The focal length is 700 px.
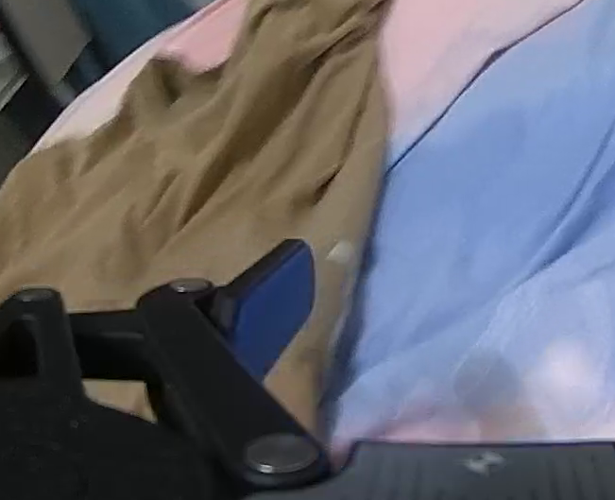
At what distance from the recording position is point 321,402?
0.259 meters

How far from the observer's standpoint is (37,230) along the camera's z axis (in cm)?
52.9

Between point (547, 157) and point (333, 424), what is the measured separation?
13.4cm

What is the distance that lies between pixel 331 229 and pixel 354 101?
0.088 metres

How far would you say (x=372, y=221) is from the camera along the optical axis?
315mm

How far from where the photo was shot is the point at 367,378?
24.4cm

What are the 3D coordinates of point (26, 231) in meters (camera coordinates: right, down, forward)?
(-0.225, -0.004, 0.533)

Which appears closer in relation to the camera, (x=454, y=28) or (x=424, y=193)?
(x=424, y=193)

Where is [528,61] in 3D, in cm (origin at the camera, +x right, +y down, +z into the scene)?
(10.4, -8.9, 31.3)

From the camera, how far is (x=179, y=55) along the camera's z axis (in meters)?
0.591

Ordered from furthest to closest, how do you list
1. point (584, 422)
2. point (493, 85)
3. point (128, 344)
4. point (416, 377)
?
point (493, 85) → point (416, 377) → point (584, 422) → point (128, 344)

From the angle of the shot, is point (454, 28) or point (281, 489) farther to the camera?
point (454, 28)

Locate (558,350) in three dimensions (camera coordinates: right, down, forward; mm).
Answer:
(77, 34, 212)

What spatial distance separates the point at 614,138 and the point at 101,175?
0.398 metres

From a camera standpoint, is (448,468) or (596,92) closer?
(448,468)

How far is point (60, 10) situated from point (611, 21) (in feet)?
4.905

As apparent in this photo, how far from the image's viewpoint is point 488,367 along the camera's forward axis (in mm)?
222

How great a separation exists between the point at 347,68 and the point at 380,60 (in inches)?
0.83

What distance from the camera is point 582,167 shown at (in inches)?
9.89

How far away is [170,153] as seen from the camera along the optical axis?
48.4 cm

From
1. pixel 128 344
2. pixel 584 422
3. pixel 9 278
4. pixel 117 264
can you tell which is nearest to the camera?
pixel 128 344

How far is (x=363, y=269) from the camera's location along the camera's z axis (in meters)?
0.297

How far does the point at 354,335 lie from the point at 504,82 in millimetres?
141
